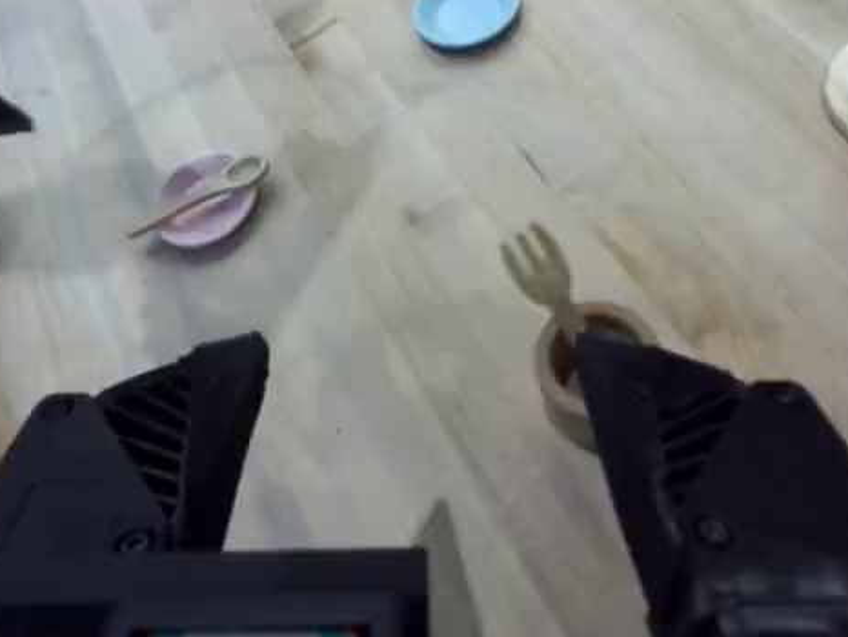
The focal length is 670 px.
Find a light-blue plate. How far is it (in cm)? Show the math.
Location: (464, 11)
Edges: (415, 17), (514, 17)
Apparent size = 514 − 415 = 99 px
Real size ≈ 7.3 cm
Depth = focal length × real size ÷ apparent size = 670 × 7.3 ÷ 99 = 49.4 cm
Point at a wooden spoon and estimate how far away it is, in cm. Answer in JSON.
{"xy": [246, 171], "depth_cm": 46.2}
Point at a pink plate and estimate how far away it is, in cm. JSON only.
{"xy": [210, 222], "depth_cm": 46.3}
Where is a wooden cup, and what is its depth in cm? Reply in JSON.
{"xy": [614, 321], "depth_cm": 31.1}
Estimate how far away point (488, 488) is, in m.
0.351
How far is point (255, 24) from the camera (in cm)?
54.4
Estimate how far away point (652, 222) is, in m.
0.388
